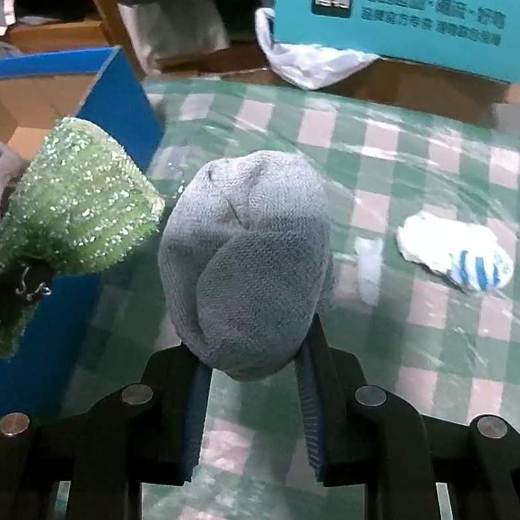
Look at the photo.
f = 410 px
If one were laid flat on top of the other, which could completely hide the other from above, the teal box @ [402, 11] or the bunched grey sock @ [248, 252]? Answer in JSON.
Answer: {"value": "the teal box"}
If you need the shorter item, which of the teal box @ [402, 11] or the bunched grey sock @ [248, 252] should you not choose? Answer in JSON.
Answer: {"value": "the teal box"}
